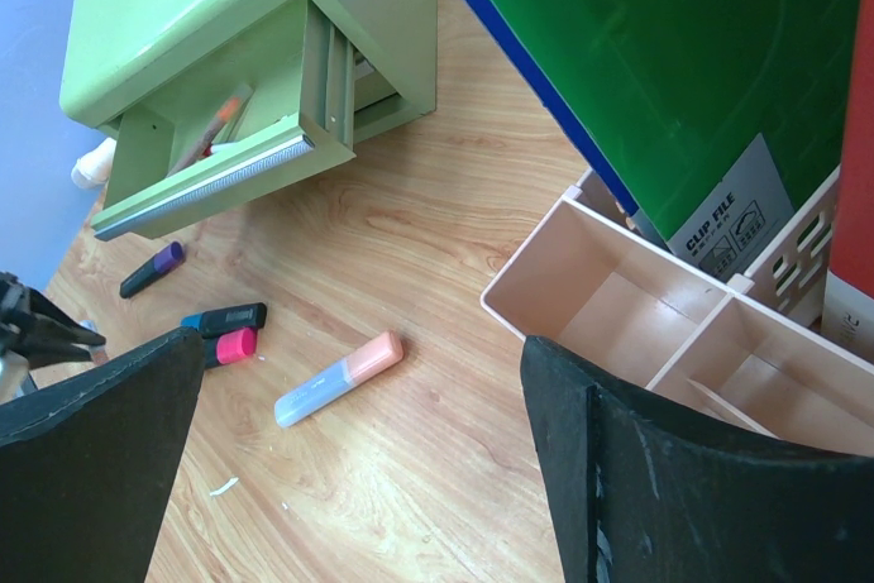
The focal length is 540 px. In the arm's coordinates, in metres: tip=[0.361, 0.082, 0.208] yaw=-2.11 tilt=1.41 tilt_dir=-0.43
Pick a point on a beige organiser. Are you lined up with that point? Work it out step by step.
Beige organiser: pixel (708, 342)
Spot straight below the gripper: (571, 454)
Error right in the picture ≈ 0.080 m
Error up in the picture ≈ 0.021 m
Picture right, in the arm's axes = (cos(yaw), sin(yaw)) = (cos(-2.11), sin(-2.11)) = (-0.513, -0.858)
Picture up, in the arm's axes = (-sin(yaw), cos(yaw)) = (0.858, -0.513)
Move = error right × picture right + error up × picture up = 0.080 × (-0.513, -0.858) + 0.021 × (0.858, -0.513) = (-0.023, -0.079) m
Goal = tip + move = (0.361, 0.082) + (-0.023, -0.079) = (0.338, 0.003) m
Distance to move = √((-0.023)² + (-0.079)²) = 0.082 m
Lined up (within 0.02 m)? 0.082 ≥ 0.02, so no
